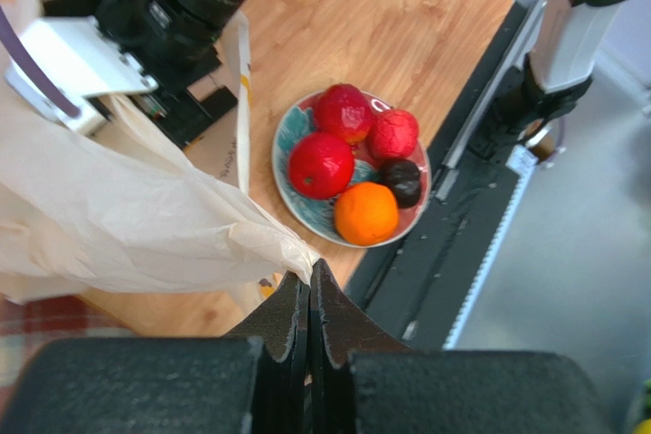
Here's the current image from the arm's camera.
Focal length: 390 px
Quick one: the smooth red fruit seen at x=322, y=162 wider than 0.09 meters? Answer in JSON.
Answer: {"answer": false}
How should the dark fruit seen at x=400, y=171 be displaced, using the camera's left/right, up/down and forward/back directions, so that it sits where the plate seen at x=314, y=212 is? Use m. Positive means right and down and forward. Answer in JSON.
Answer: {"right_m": -0.105, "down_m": 0.049, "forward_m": 0.004}
